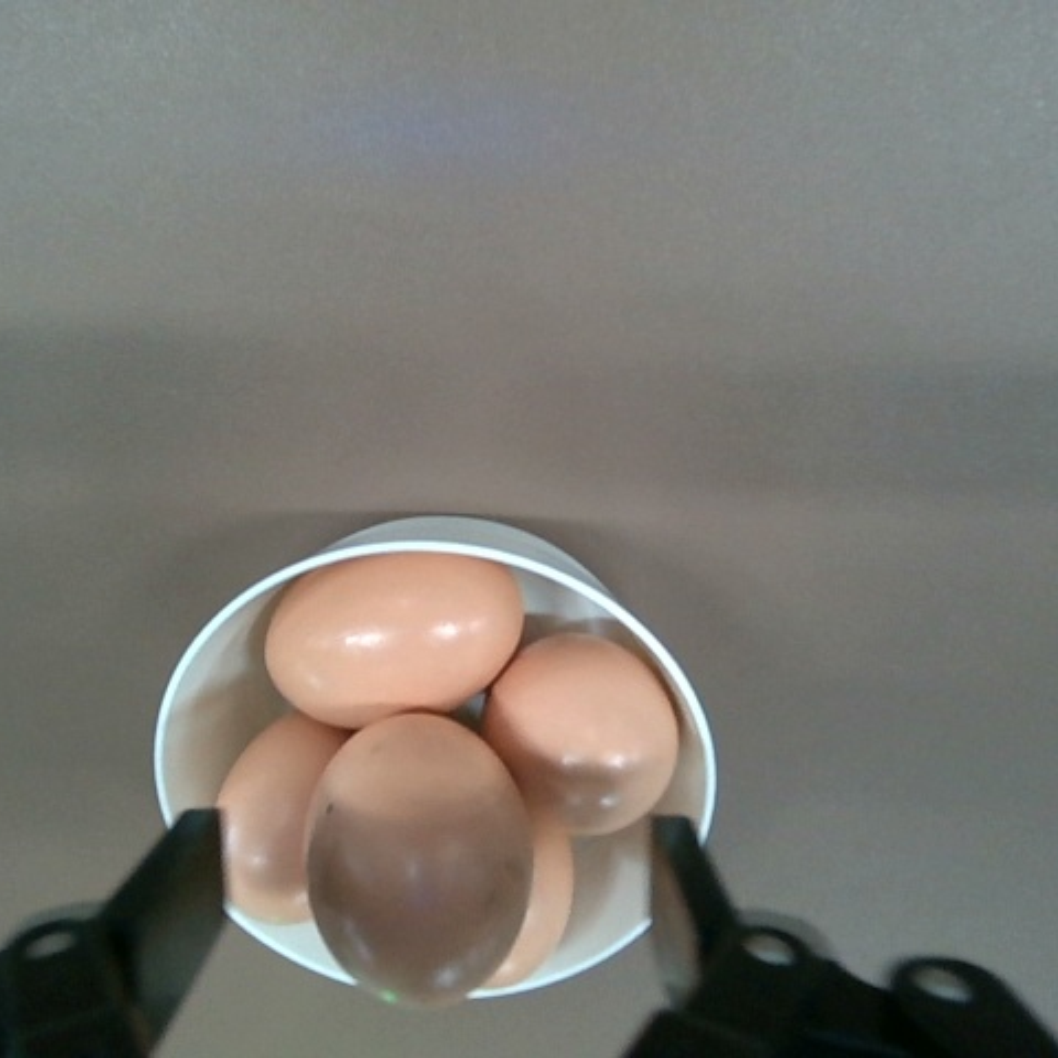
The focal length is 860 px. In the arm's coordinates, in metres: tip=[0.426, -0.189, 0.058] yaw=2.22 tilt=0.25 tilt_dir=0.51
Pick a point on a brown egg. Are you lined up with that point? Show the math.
Brown egg: pixel (378, 638)
Going straight down, the gripper lands at: (443, 842)
Offset right in the picture ≈ -0.014 m
Offset up in the picture ≈ 0.033 m
Picture right, in the arm's axes = (cos(yaw), sin(yaw)) = (cos(2.22), sin(2.22)) = (-0.605, 0.797)
Picture up, in the arm's axes = (-sin(yaw), cos(yaw)) = (-0.797, -0.605)
Move = offset right × picture right + offset up × picture up = -0.014 × (-0.605, 0.797) + 0.033 × (-0.797, -0.605) = (-0.018, -0.031) m
Target = tip + move = (0.426, -0.189) + (-0.018, -0.031) = (0.408, -0.220) m
Length of the move = √((-0.018)² + (-0.031)²) = 0.036 m
Lined up (within 0.02 m)? 0.036 ≥ 0.02, so no
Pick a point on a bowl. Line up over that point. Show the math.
Bowl: pixel (221, 699)
Going straight down, the gripper lands at: (443, 842)
Offset right in the picture ≈ -0.053 m
Offset up in the picture ≈ 0.011 m
Picture right, in the arm's axes = (cos(yaw), sin(yaw)) = (cos(2.22), sin(2.22)) = (-0.605, 0.797)
Picture up, in the arm's axes = (-sin(yaw), cos(yaw)) = (-0.797, -0.605)
Move = offset right × picture right + offset up × picture up = -0.053 × (-0.605, 0.797) + 0.011 × (-0.797, -0.605) = (0.023, -0.049) m
Target = tip + move = (0.426, -0.189) + (0.023, -0.049) = (0.449, -0.238) m
Length of the move = √(0.023² + (-0.049)²) = 0.054 m
Lined up to begin with (within 0.02 m)? 0.054 ≥ 0.02, so no
